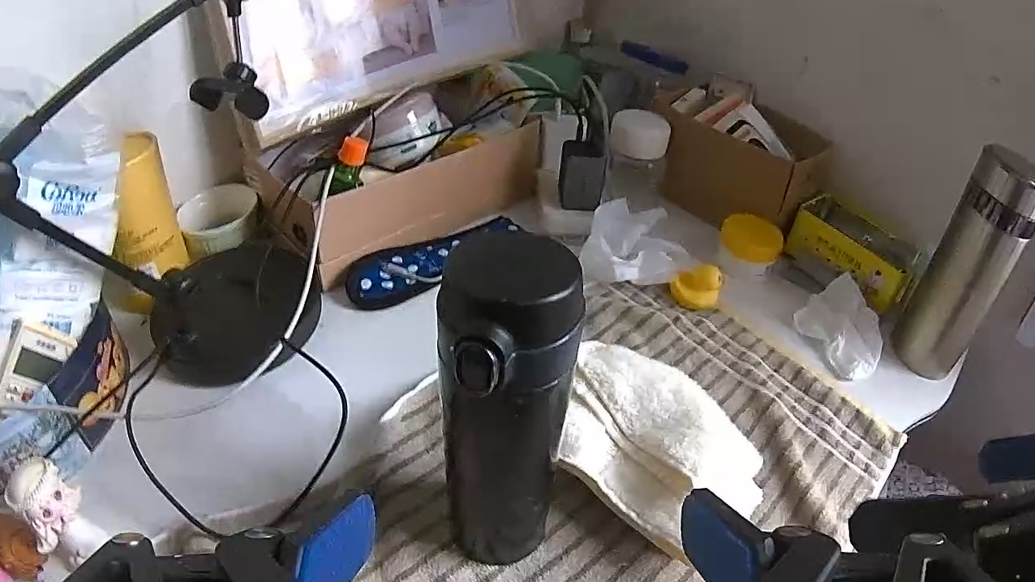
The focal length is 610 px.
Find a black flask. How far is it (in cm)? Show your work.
Pixel: (506, 394)
Endpoints: (441, 398), (568, 398)
Apparent span = 568 - 441 = 127 px
Physical span: about 5.6 cm
Distance = focal length * physical span / apparent span = 610 * 5.6 / 127 = 26.9 cm
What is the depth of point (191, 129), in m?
0.52
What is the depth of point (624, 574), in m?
0.37
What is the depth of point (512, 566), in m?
0.37
